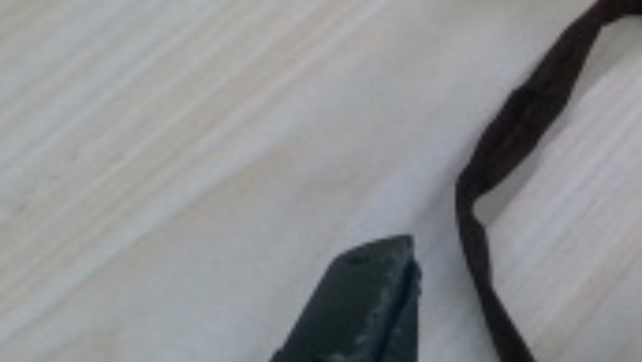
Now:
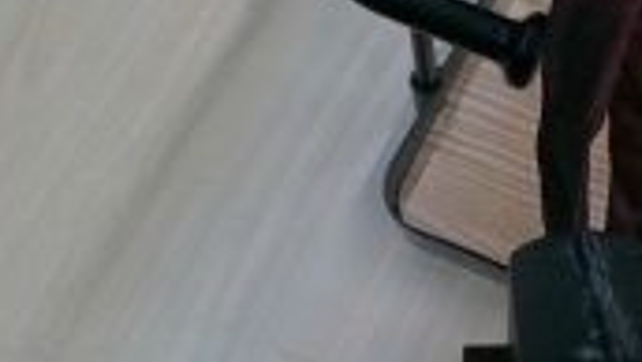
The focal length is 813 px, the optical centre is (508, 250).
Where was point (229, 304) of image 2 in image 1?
out of view
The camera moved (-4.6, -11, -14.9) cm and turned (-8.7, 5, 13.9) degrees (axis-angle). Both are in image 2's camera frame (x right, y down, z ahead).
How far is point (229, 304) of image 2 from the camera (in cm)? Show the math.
Same point in image 1: out of view, so can't triangulate
Depth by eye ≈ 31.4 cm
